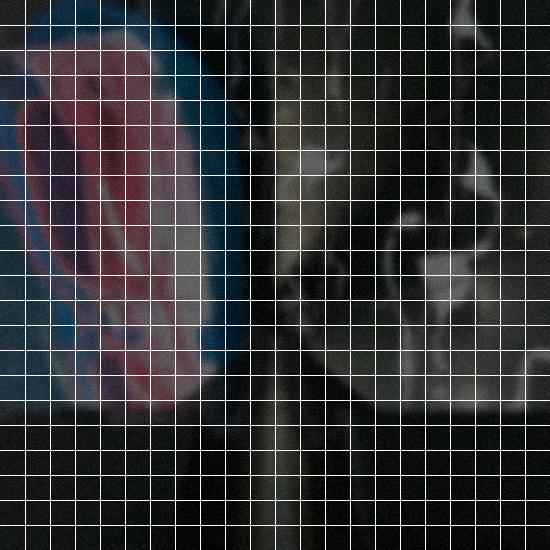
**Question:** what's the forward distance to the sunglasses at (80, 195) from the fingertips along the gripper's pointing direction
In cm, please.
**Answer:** 1.0

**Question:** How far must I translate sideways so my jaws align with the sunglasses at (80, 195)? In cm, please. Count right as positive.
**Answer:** -5.0

